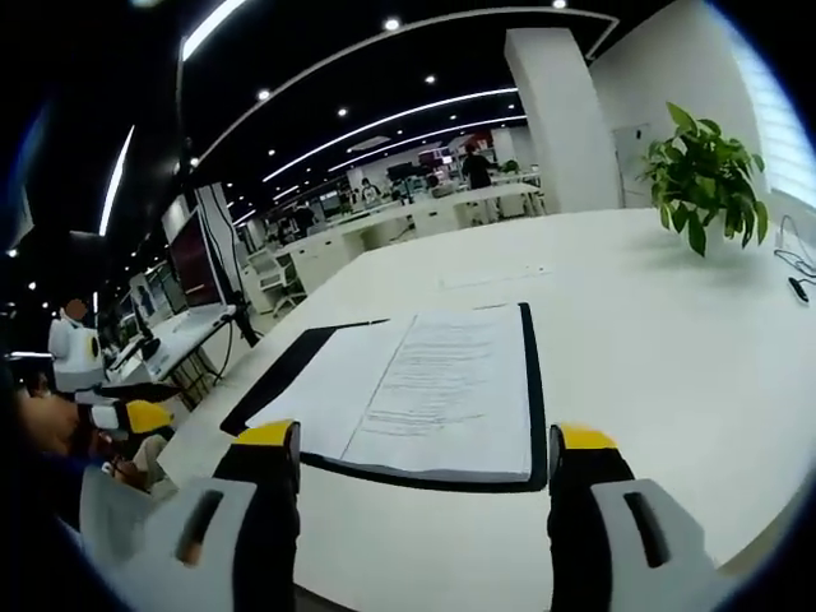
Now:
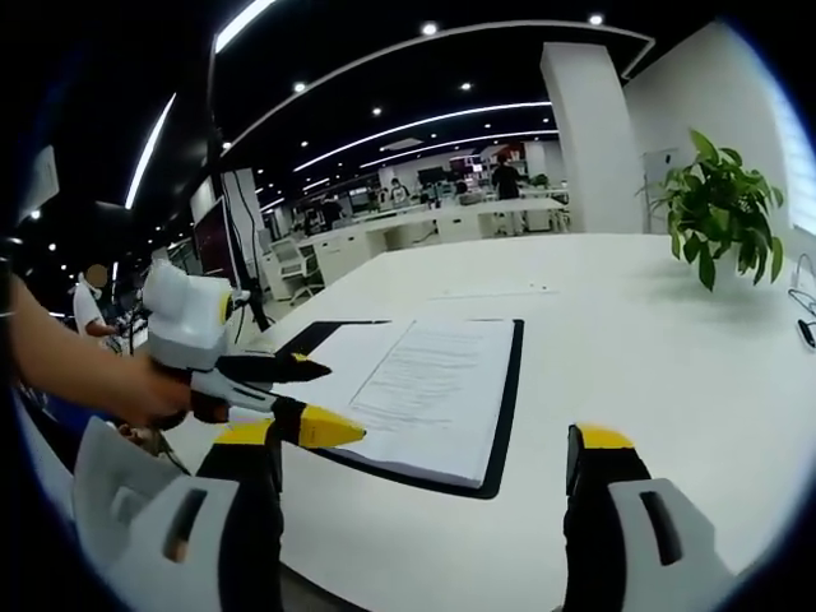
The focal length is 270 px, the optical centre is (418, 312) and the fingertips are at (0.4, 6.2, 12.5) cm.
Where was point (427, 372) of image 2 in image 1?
[442, 368]
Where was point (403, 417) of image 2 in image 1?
[428, 419]
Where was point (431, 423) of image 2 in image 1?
[460, 421]
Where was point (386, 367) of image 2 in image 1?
[397, 368]
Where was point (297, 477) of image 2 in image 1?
[316, 497]
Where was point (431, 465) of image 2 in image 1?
[472, 466]
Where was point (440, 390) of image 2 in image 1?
[461, 385]
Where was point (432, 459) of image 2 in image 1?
[471, 459]
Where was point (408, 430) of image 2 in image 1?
[437, 431]
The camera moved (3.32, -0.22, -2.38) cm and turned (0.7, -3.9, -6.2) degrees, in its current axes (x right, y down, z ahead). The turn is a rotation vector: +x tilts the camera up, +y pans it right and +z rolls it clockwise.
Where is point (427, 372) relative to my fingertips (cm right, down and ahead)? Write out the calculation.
Same point in image 1: (442, 368)
Lens distortion: small
Without the rotation = (442, 368) rotated by (-0.7, 3.9, 6.2) degrees = (454, 375)
Shift in x = 454 − 427 = 27 px
Pixels from centre = 454 − 418 = 36 px
Depth = (focal length × move right − pixels from centre × move ahead) ÷ shift = (270 × 3.32 − 36 × (-2.38)) ÷ 27 = (896.4 − (-85.68)) ÷ 27 = 982.08 ÷ 27 = 36.4 cm
Right of the camera = (x − centre x) × depth ÷ focal length = (427 − 418) × 36.4 ÷ 270 = 1.2 cm
Down from the camera = (y − centre y) × depth ÷ focal length = (372 − 312) × 36.4 ÷ 270 = 8.1 cm
Offset = (right, down, depth) − fingertips = (1.2, 8.1, 36.4) − (0.4, 6.2, 12.5) = (0.8, 1.9, 23.9) cm
Between the fingers? no
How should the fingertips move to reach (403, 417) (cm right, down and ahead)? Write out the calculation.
Same point in image 1: (428, 419)
Lens distortion: small
Without the rotation = (428, 419) rotated by (-0.7, 3.9, 6.2) degrees = (435, 425)
Shift in x = 435 − 403 = 32 px
Pixels from centre = 435 − 418 = 17 px
Depth = (focal length × move right − pixels from centre × move ahead) ÷ shift = (270 × 3.32 − 17 × (-2.38)) ÷ 32 = (896.4 − (-40.46)) ÷ 32 = 936.86 ÷ 32 = 29.3 cm
Right of the camera ≈ -1.7 cm
Down from the camera ≈ 12.0 cm
Offset = (right, down, depth) − fingertips = (-1.7, 12.0, 29.3) − (0.4, 6.2, 12.5) = (-2.1, 5.8, 16.8) cm
Between the fingers? no
